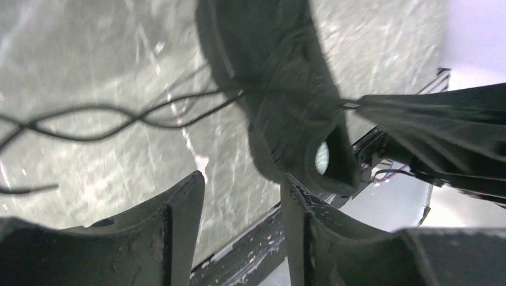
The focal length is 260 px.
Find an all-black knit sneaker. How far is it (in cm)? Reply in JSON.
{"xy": [257, 33], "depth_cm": 21.0}
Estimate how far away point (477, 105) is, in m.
0.133
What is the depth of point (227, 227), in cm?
34.2
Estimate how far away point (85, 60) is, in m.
0.194
